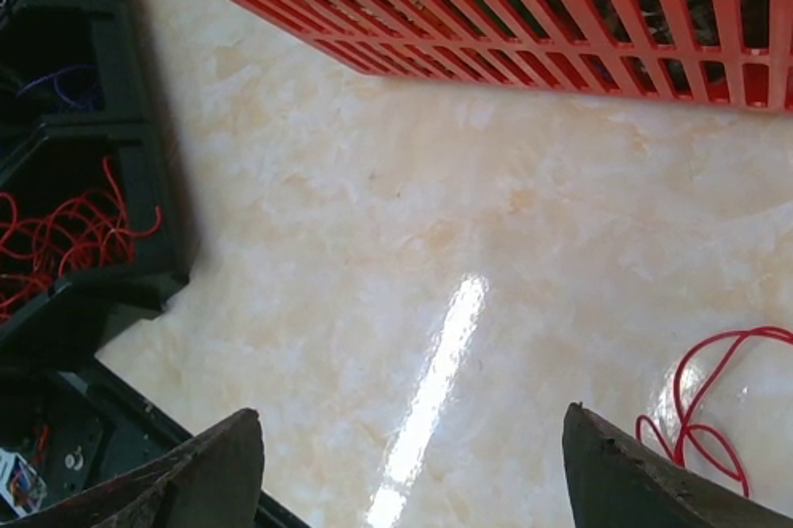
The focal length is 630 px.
**Looking at this frame, how far are the fingertips from the basket at <760, 29>? Tell me briefly.**
roughly 16cm

